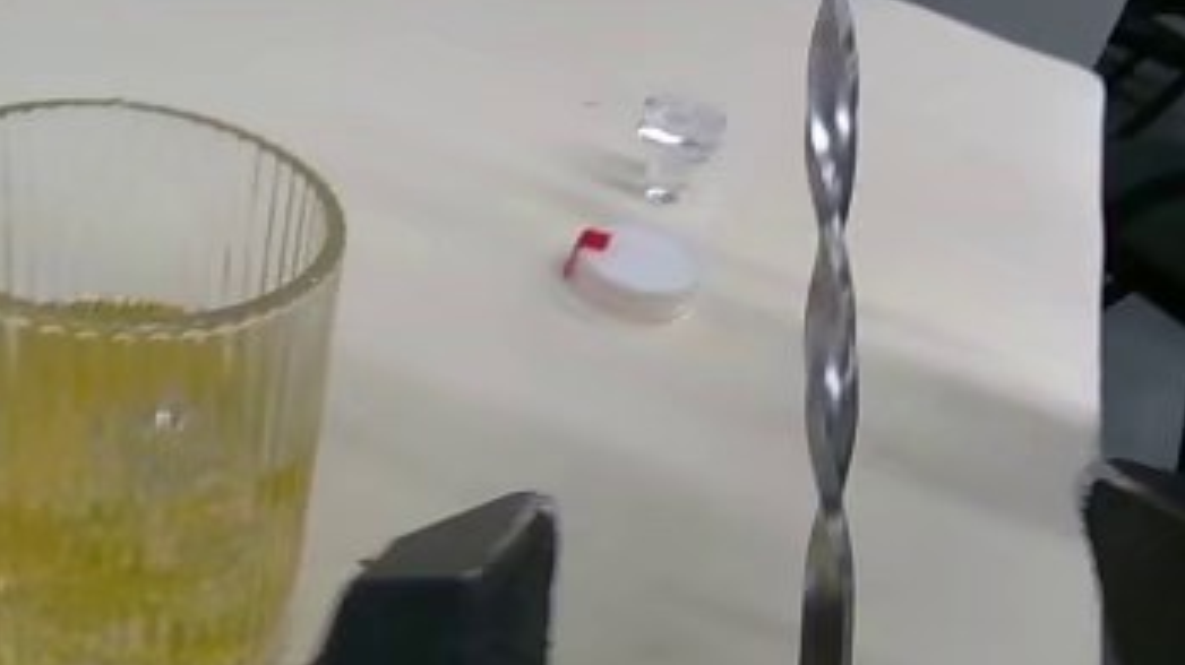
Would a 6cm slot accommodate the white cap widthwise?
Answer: yep
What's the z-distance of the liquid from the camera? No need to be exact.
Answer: about 21cm
